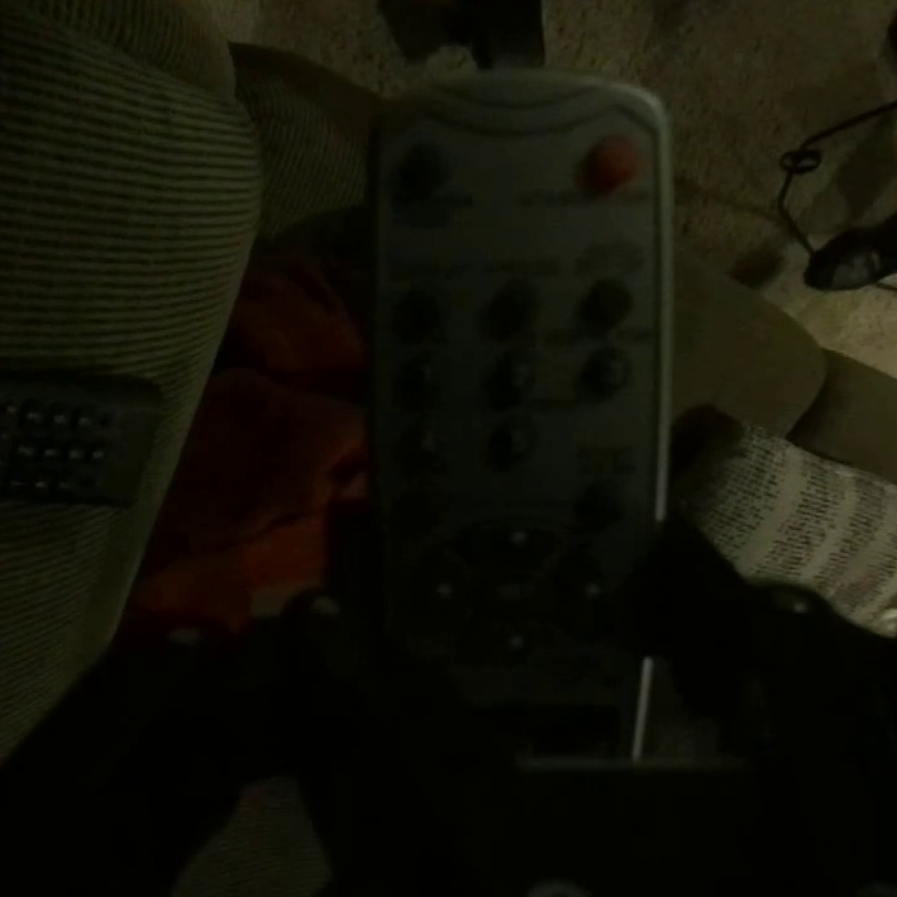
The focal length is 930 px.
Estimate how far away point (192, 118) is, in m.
0.373
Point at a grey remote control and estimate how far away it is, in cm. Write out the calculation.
Pixel: (524, 180)
Endpoints: (521, 70), (521, 704)
Apparent size = 704 - 70 = 634 px
Actual size ≈ 10.0 cm
Depth = focal length × actual size / apparent size = 930 × 10.0 / 634 = 14.7 cm
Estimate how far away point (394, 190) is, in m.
0.139
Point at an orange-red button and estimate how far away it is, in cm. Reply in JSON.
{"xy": [614, 167], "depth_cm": 13.7}
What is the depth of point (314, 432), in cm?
56.6
